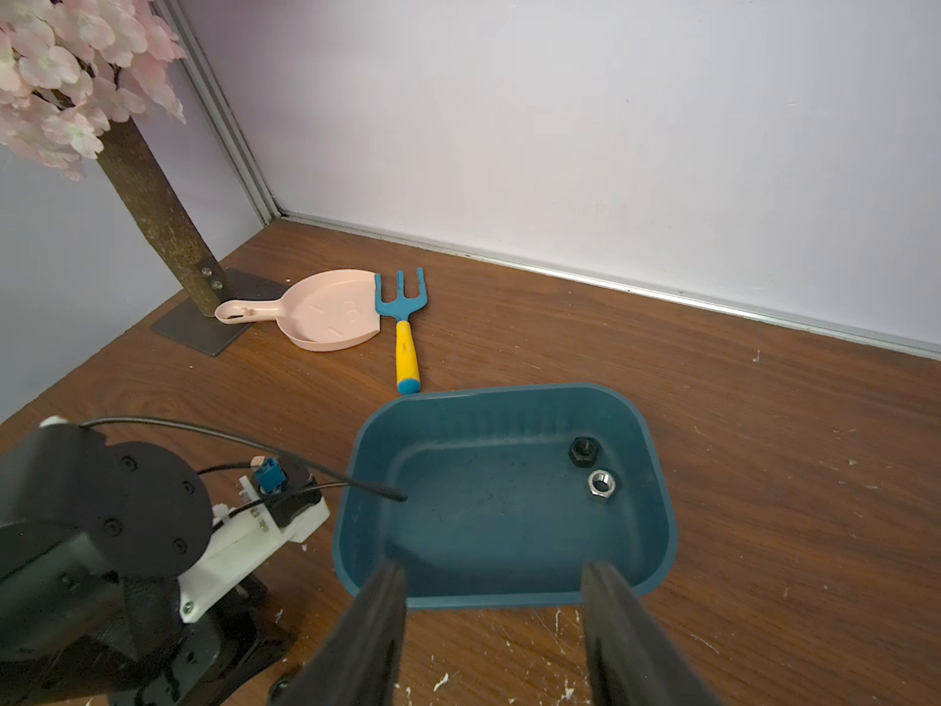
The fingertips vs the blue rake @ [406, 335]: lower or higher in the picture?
lower

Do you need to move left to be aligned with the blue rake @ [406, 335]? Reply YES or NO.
YES

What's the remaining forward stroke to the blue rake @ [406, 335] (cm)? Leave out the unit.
40.5

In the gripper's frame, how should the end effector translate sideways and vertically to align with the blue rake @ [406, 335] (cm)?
9.8 left, then 11.2 down

